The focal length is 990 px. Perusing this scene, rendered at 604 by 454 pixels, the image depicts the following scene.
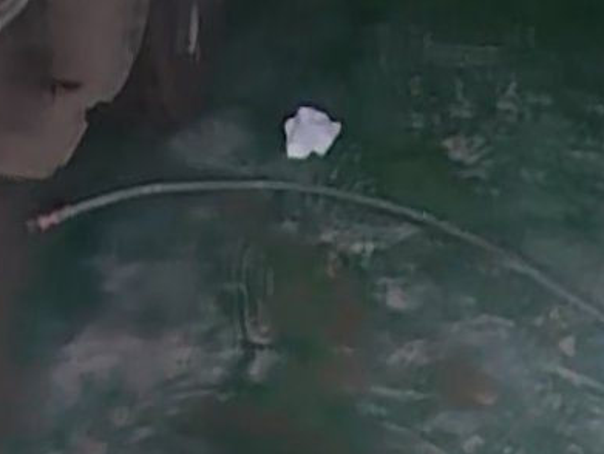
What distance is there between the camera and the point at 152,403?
1.412m

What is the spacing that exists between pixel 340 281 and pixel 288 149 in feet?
1.152

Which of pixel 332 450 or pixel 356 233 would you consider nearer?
pixel 332 450

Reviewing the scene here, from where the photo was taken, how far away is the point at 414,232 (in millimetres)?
1710

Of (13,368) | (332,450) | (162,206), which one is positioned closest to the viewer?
(332,450)

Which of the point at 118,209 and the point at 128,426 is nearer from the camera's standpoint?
the point at 128,426

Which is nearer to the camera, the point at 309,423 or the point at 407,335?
the point at 309,423

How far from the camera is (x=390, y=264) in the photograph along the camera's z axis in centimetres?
165.5

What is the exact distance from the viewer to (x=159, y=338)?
4.893 ft

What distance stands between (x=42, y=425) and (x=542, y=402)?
729 millimetres

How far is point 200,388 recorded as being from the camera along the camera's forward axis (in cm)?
143.2

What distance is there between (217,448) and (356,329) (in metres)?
0.312

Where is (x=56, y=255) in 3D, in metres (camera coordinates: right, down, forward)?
(-0.399, 0.047, 1.603)

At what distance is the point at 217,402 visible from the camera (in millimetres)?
1418

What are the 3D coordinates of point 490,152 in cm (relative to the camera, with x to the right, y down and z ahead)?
(35.3, -14.0, 187.8)

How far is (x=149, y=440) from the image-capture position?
4.482ft

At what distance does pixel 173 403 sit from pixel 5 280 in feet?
1.176

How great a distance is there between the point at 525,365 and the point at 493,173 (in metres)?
0.503

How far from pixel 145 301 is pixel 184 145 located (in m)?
0.392

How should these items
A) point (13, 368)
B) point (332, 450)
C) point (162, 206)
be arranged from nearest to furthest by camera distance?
point (332, 450)
point (13, 368)
point (162, 206)

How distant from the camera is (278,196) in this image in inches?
70.00

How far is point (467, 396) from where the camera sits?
4.724ft

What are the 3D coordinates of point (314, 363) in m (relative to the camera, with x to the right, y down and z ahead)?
(0.019, 0.207, 1.494)
